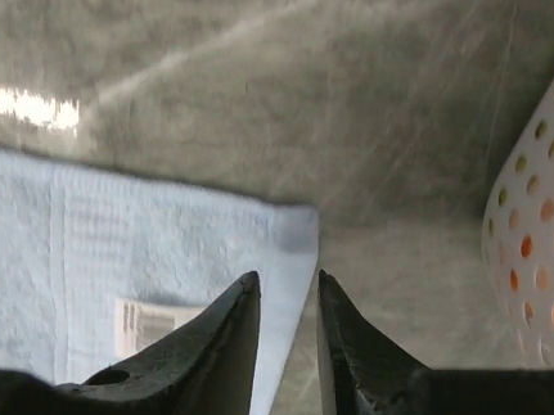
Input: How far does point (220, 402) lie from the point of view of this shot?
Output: 0.094 m
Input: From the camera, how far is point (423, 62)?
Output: 0.146 m
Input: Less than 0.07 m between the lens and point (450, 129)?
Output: no
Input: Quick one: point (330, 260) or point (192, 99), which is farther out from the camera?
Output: point (330, 260)
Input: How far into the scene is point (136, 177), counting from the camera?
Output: 0.156 m
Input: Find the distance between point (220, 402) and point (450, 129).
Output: 0.110 m
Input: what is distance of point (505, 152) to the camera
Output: 0.163 m
